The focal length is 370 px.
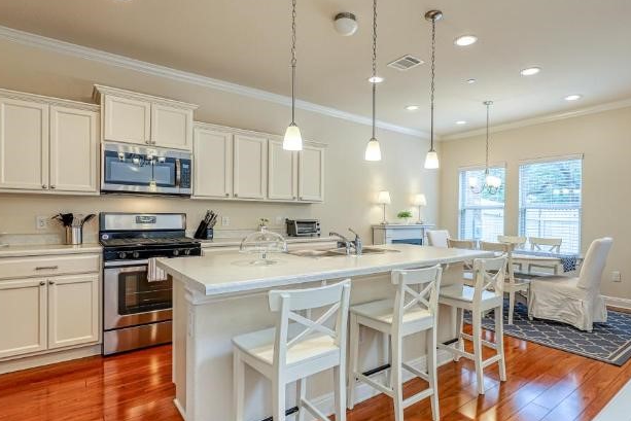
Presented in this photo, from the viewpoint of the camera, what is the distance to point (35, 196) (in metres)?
3.58

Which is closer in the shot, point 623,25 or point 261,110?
point 623,25

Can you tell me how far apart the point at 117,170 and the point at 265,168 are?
5.05 feet

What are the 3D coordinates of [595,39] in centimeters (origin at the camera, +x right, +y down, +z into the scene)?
(244, -148, 296)

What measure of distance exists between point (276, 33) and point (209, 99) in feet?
5.18

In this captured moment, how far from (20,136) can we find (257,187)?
2133 millimetres

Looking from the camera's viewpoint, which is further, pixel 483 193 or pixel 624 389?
pixel 483 193

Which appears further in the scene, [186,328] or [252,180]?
[252,180]

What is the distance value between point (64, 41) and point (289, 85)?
7.19 feet

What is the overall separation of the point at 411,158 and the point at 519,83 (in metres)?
2.62

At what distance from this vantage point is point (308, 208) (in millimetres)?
5283

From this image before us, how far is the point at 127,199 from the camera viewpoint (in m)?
3.97

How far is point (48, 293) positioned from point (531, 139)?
6.24 meters

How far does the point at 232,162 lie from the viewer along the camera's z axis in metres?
4.33

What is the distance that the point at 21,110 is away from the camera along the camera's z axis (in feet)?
10.8

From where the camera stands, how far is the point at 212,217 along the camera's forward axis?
4435 millimetres

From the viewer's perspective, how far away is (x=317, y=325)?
1.65m

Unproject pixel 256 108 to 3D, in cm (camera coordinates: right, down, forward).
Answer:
(-70, -130, 484)

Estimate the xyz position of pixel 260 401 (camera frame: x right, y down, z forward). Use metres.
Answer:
(-0.28, 1.05, 2.05)

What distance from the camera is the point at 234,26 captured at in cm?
312

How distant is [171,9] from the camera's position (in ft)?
9.58

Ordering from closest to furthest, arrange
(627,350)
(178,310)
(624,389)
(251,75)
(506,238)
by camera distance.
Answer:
(624,389)
(178,310)
(627,350)
(251,75)
(506,238)

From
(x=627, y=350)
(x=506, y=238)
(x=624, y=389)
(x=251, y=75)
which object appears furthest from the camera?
(x=506, y=238)
